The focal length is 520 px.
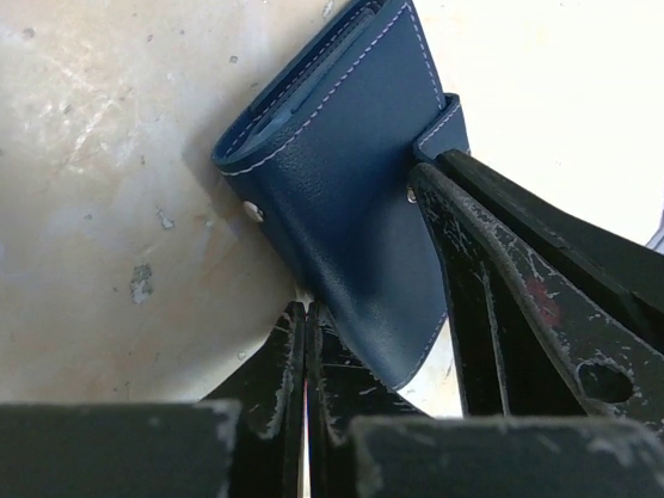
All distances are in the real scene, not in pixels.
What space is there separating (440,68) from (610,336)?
0.116 meters

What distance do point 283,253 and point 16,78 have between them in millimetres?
70

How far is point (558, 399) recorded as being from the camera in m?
0.113

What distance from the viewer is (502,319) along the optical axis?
0.128 m

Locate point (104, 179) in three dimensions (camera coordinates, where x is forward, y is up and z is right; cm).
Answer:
(10.1, 1.4, -4.6)

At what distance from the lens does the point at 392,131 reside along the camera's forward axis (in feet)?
0.473

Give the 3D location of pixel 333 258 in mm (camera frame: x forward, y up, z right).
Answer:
(136, -2, 0)

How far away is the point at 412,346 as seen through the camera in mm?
173

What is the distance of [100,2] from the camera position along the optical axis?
0.093m

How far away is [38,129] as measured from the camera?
0.294 ft

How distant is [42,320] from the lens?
0.098 metres

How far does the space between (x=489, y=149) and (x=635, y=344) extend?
0.142m

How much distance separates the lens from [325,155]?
12.6 centimetres

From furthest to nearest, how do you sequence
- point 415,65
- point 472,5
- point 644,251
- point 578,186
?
point 578,186
point 472,5
point 415,65
point 644,251

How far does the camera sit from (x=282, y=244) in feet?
0.425

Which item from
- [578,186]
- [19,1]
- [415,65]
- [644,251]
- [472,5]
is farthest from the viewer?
[578,186]

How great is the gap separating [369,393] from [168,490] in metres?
0.056

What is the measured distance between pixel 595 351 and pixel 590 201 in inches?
11.54

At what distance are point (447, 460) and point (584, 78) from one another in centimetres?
31.5

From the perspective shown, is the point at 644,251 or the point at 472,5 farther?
the point at 472,5

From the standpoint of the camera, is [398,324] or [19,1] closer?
[19,1]

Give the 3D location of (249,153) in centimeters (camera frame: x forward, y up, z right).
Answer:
(11.3, 2.1, -1.8)

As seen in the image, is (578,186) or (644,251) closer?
(644,251)
